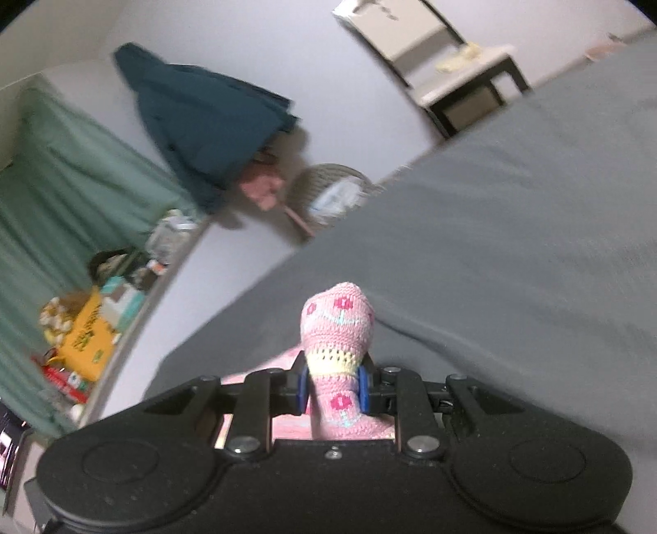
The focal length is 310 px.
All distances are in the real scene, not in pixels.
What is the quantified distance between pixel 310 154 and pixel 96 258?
1.23 meters

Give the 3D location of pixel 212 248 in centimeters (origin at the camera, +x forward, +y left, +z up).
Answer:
(126.0, 53.7, 16.1)

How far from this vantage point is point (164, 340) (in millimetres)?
927

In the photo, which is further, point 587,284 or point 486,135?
point 486,135

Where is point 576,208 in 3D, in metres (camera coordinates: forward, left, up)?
(0.163, -0.174, 0.055)

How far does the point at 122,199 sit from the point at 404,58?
1.42 m

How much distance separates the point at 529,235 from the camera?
184 millimetres

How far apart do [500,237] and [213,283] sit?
116.9cm

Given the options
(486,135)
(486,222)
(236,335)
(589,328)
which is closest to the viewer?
(589,328)

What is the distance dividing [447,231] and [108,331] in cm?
133.0

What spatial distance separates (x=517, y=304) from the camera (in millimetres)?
162

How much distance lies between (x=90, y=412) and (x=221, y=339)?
0.58 m

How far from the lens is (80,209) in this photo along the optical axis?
3.880ft

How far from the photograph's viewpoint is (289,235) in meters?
1.72

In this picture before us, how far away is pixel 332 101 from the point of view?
125.5 cm

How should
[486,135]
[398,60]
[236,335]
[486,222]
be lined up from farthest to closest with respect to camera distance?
[398,60]
[236,335]
[486,135]
[486,222]

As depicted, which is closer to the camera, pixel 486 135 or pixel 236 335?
pixel 486 135

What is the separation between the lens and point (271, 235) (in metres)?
1.60

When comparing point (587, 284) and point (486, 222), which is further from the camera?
point (486, 222)

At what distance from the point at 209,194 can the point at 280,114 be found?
1.503 ft

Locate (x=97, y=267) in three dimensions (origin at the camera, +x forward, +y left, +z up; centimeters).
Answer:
(119.5, 119.4, 9.0)

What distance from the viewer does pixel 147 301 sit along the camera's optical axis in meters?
0.91

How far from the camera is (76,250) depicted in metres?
1.21
